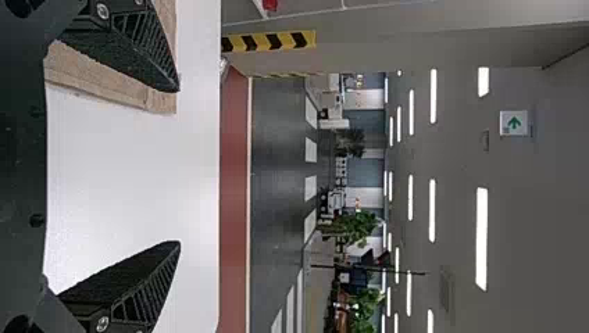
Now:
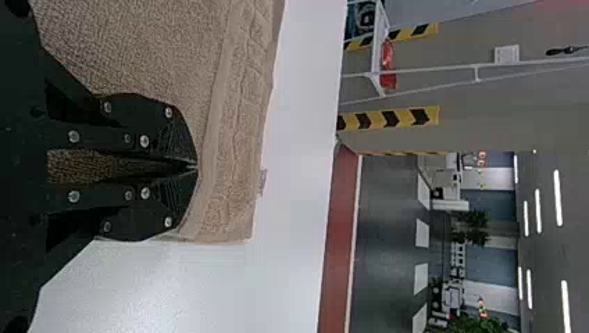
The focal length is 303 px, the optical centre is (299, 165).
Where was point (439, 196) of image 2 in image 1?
[325, 116]
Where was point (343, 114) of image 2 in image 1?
[230, 35]
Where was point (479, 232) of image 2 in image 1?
[358, 146]
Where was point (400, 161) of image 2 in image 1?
[290, 85]
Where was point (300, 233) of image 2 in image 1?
[202, 117]
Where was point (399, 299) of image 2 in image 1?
[292, 206]
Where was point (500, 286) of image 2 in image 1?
[372, 188]
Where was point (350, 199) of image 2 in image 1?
[243, 120]
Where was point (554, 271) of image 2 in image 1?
[406, 169]
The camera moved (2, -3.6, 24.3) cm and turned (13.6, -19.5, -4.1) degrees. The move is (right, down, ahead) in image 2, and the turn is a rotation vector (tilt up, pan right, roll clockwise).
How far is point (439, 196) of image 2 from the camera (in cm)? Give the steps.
In image 1: (325, 116)
Lens distortion: small
Without the rotation = (325, 116) rotated by (-13.6, 19.5, 4.1) degrees = (437, 194)
Parallax in x = 437 - 439 = -2 px, too small to triangulate
Depth by eye ~ 849.9 cm
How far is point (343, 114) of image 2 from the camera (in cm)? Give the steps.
In image 1: (230, 35)
Lens distortion: small
Without the rotation = (230, 35) rotated by (-13.6, 19.5, 4.1) degrees = (342, 115)
Parallax in x = 342 - 343 = -1 px, too small to triangulate
Depth by eye ~ 221.0 cm
